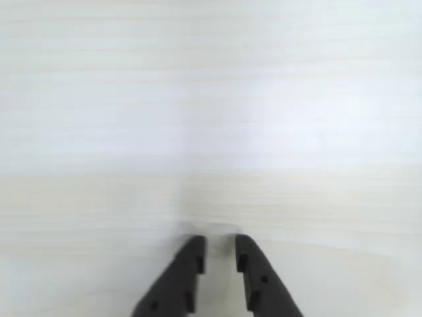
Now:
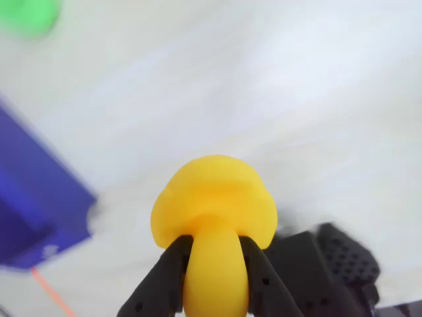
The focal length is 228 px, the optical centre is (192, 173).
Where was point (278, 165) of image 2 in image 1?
[288, 201]
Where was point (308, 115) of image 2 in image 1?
[365, 136]
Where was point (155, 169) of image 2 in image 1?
[77, 126]
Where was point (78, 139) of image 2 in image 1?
out of view
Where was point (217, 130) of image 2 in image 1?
[210, 101]
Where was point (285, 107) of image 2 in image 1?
[334, 107]
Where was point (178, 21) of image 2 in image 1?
out of view
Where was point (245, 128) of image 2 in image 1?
[257, 117]
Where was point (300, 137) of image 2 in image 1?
[339, 168]
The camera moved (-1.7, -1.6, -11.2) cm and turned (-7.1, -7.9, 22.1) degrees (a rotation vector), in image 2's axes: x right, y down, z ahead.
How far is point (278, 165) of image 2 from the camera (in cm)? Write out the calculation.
Same point in image 1: (288, 201)
Lens distortion: small
Without the rotation = (288, 201) rotated by (7.1, 7.9, -22.1) degrees = (325, 127)
Parallax in x = 325 - 278 = 47 px
Pixels from centre = 325 - 192 = 133 px
Depth = (focal length * move right - pixels from centre * move ahead) / parallax = (228 * (-1.7) - 133 * (-11.2)) / 47 = (-387.6 - (-1489.6)) / 47 = 1102 / 47 = 23.4 cm
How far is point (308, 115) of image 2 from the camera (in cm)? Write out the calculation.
Same point in image 1: (365, 136)
Lens distortion: small
Without the rotation = (365, 136) rotated by (7.1, 7.9, -22.1) degrees = (392, 19)
Parallax in y = 19 - 115 = -96 px
Pixels from centre = 19 - 173 = -154 px
Depth = (focal length * move down - pixels from centre * move ahead) / parallax = (228 * (-1.6) - (-154) * (-11.2)) / (-96) = (-364.8 - 1724.8) / (-96) = -2089.6 / (-96) = 21.8 cm
